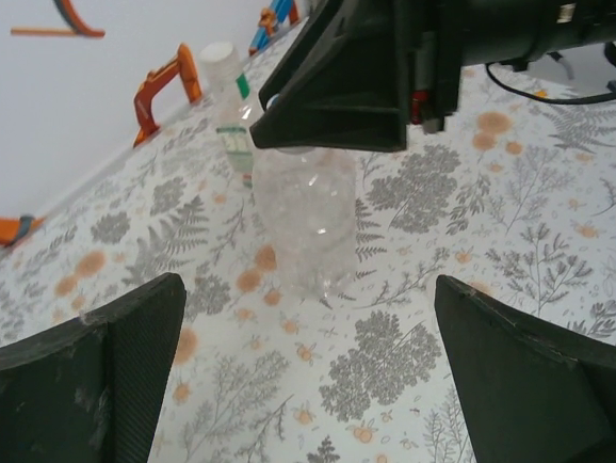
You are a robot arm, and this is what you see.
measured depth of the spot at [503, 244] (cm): 47
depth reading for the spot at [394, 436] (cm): 38
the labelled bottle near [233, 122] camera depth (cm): 49
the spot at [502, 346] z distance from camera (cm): 9
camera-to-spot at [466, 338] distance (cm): 12
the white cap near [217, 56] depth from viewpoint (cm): 43
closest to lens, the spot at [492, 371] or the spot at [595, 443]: spot at [595, 443]
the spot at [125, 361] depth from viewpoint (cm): 10
